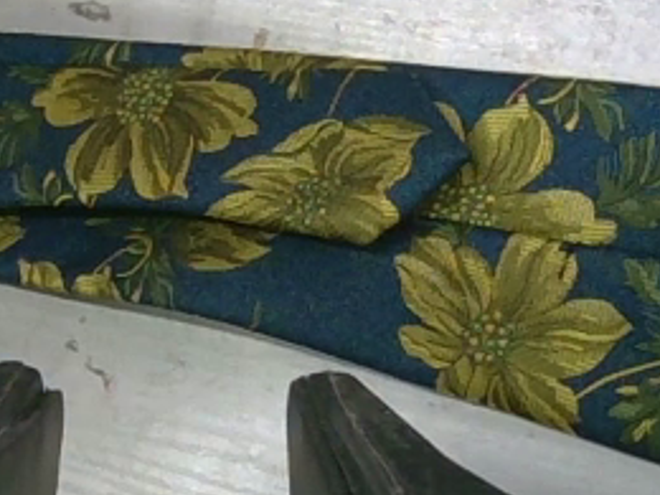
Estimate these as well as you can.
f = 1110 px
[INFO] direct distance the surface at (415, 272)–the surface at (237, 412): 4.9 cm
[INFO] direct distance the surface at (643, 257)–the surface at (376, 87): 5.7 cm
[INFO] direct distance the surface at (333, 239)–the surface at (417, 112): 2.8 cm
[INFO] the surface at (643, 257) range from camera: 20.0 cm
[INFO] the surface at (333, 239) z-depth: 21.0 cm
